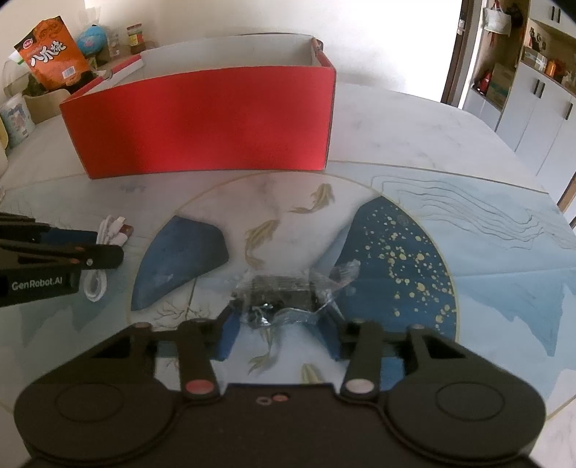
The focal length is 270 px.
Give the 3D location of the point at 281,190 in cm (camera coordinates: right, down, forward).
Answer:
(-0.6, -4.0, 24.6)

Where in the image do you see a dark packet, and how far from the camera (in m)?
[283, 292], 0.129 m

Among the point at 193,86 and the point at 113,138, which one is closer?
the point at 193,86

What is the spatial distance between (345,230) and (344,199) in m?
0.04

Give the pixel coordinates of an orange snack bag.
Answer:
(51,51)

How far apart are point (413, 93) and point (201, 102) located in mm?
1188

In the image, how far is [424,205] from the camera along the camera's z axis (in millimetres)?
242

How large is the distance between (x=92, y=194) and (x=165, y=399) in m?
0.29

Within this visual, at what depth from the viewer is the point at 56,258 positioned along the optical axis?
0.11 metres

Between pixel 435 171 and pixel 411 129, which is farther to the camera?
pixel 411 129

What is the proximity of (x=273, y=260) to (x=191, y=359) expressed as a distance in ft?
0.43

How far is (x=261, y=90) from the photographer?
0.20 meters

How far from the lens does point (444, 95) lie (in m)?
2.36

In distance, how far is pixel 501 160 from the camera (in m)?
0.33

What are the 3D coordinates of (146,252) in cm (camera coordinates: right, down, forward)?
(-11.3, 1.4, 19.7)

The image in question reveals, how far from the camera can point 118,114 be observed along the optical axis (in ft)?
0.66

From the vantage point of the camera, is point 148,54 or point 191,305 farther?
point 148,54

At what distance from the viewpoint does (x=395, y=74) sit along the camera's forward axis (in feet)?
3.20

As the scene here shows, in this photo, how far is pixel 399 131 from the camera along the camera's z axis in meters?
0.34
